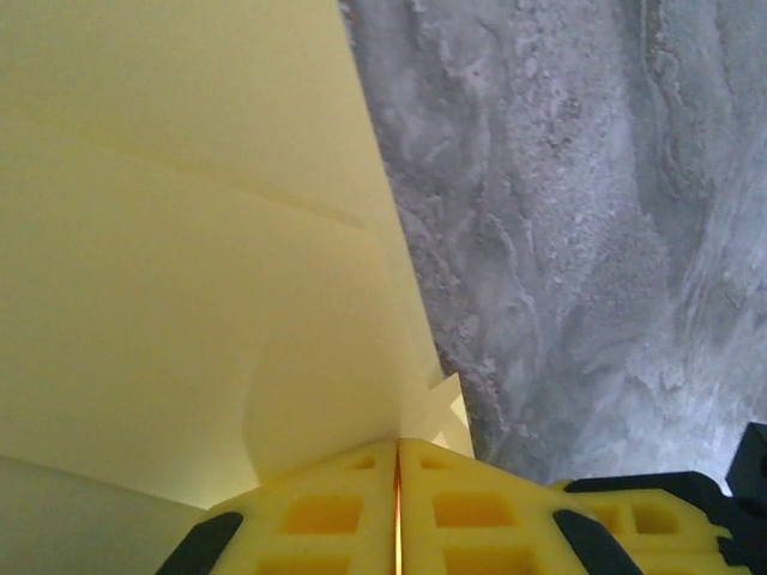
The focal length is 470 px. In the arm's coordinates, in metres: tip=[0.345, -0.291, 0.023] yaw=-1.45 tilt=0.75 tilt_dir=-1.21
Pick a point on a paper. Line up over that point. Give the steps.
Paper: at (180, 240)
Spot straight below the gripper: (376, 451)
Offset right in the picture ~ -0.033 m
Offset up in the picture ~ 0.048 m
Picture right, in the arm's axes = (cos(yaw), sin(yaw)) = (cos(-1.45), sin(-1.45)) = (0.121, -0.993)
Picture up, in the arm's axes = (-sin(yaw), cos(yaw)) = (0.993, 0.121)
Move = offset right * picture right + offset up * picture up = -0.033 * (0.121, -0.993) + 0.048 * (0.993, 0.121) = (0.044, 0.039) m
New position = tip + move = (0.345, -0.291) + (0.044, 0.039) = (0.389, -0.252) m
Length of the move = sqrt(0.044**2 + 0.039**2) = 0.059 m
Lined up already (within 0.02 m)? 0.059 >= 0.02, so no
